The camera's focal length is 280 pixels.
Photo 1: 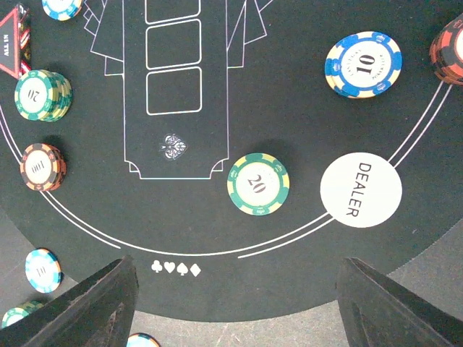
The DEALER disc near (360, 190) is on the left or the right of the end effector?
Right
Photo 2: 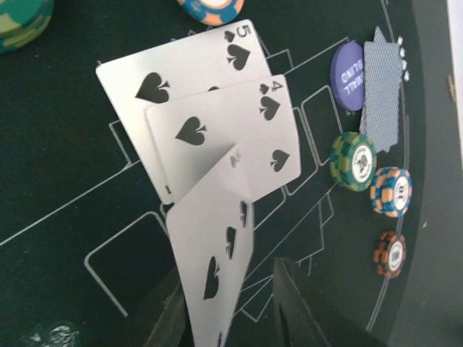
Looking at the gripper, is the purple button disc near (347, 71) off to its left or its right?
Right
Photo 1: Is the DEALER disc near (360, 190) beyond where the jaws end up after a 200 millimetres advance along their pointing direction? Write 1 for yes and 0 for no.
0
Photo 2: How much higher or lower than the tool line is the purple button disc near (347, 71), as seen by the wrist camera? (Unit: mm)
Up by 50 millimetres
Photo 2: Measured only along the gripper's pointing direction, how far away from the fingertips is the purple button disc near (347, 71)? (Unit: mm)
136 millimetres
